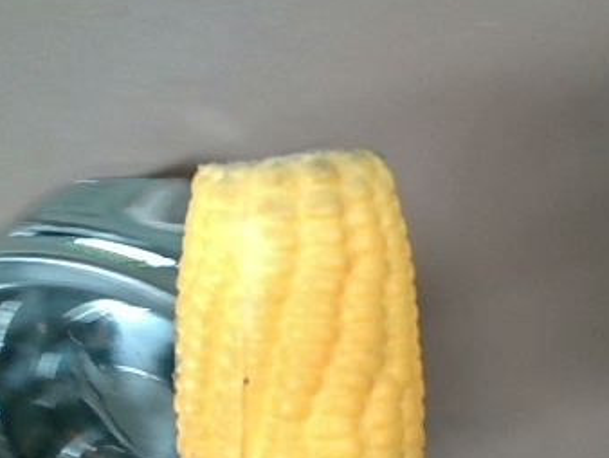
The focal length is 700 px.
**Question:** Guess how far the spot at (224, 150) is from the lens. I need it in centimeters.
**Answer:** The camera is 38.7 cm from the spot at (224, 150).

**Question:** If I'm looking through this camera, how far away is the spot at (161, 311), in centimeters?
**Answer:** It's roughly 27.9 cm from the lens.

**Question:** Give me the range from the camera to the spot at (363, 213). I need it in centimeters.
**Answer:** About 11.9 cm.

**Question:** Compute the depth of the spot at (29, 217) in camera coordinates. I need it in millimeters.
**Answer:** About 414 mm.

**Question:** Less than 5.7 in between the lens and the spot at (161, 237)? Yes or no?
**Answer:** no

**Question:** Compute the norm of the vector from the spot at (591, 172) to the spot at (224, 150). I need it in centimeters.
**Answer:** Best guess: 19.5 cm.

